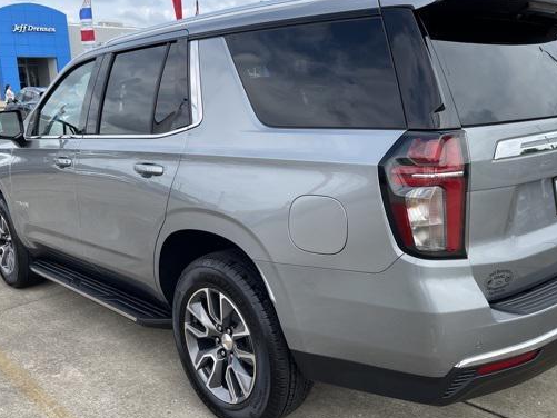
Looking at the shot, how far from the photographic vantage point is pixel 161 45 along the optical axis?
3.22 m

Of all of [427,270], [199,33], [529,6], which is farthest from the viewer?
[199,33]

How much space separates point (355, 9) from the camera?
230 centimetres

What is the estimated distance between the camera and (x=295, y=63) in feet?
8.25

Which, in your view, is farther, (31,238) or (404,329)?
(31,238)

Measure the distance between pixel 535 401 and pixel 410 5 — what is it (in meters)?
2.08

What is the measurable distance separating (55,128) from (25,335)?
1.44 m

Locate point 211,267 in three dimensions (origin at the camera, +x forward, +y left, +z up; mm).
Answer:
(2735, 311, -273)

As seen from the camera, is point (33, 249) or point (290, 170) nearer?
point (290, 170)

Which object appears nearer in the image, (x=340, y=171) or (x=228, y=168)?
(x=340, y=171)

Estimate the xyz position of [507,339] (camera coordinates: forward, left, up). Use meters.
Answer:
(2.10, -0.84, -0.48)

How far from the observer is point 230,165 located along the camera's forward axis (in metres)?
2.62

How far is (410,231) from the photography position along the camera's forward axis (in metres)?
2.06

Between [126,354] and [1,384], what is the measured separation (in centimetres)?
71

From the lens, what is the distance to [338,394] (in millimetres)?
3132

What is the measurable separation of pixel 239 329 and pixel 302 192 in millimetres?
829

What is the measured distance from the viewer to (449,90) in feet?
6.88

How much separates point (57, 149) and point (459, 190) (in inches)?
112

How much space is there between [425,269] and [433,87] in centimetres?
65

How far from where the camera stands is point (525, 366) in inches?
86.7

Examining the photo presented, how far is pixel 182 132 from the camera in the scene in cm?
294

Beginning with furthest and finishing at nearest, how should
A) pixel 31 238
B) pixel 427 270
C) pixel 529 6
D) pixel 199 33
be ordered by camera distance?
pixel 31 238
pixel 199 33
pixel 529 6
pixel 427 270

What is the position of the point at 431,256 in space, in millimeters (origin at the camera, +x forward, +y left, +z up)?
(2059, -546, -168)
